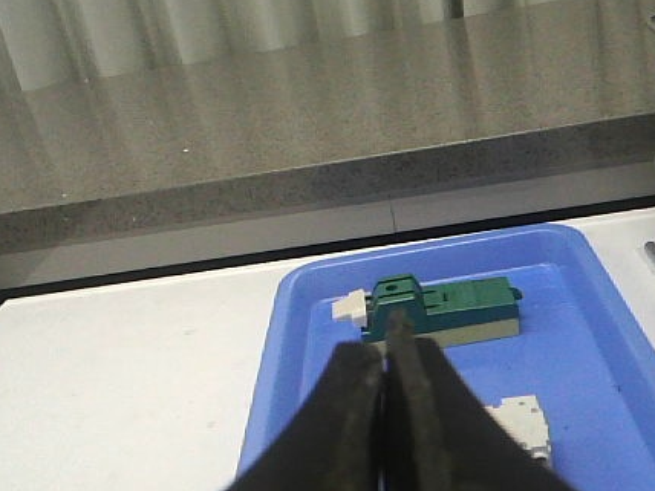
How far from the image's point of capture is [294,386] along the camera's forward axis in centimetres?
54.8

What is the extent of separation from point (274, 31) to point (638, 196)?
27.73 inches

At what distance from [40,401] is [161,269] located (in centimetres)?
19.7

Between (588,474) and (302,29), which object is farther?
(302,29)

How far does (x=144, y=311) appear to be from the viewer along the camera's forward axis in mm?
721

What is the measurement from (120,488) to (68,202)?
33.7 centimetres

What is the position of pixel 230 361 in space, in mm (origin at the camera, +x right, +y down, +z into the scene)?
(-77, 93, 612)

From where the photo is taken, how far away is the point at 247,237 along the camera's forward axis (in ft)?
2.476

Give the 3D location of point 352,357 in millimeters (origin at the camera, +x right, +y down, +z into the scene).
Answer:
(4, 16, 110)

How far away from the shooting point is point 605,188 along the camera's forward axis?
692 millimetres

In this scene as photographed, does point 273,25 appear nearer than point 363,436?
No

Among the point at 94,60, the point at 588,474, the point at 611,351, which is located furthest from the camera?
the point at 94,60

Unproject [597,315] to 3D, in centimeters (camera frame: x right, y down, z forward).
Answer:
(19.2, 5.0, 52.6)

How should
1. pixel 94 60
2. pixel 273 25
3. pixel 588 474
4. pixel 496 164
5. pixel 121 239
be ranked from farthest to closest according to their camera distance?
pixel 94 60, pixel 273 25, pixel 121 239, pixel 496 164, pixel 588 474

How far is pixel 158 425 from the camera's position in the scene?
55.9 cm

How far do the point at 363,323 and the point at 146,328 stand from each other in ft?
0.772

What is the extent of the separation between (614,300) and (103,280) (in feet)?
1.693

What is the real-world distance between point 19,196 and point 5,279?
0.086 m

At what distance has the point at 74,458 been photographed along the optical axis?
21.58 inches

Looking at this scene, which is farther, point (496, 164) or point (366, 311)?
point (496, 164)

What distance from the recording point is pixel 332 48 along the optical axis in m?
1.175

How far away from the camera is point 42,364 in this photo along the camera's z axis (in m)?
0.675

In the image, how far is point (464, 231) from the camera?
0.733 m
